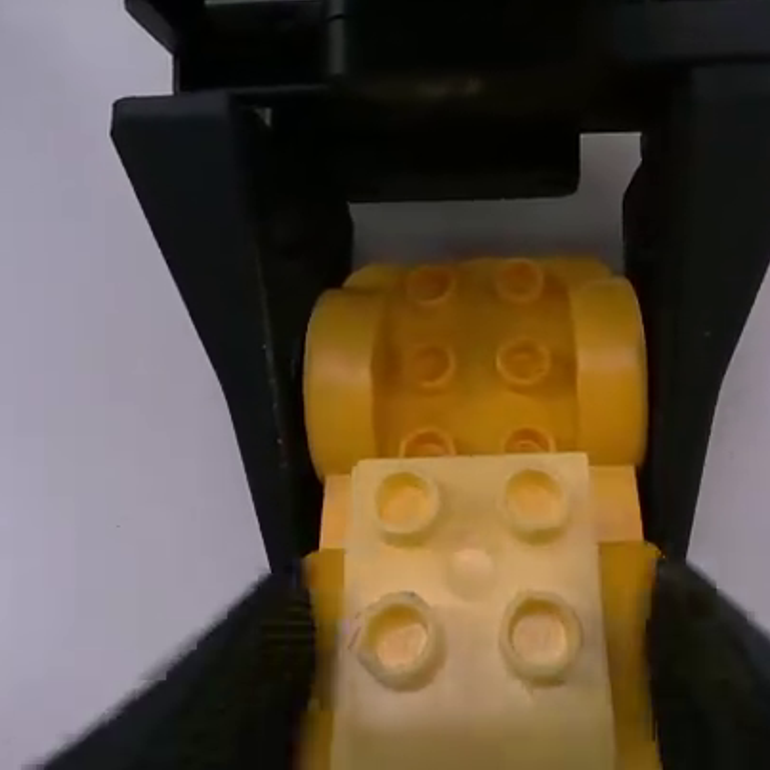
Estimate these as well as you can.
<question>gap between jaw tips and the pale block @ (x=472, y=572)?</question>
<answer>Measured at the fingertips, my distance to the pale block @ (x=472, y=572) is 0.8 cm.</answer>
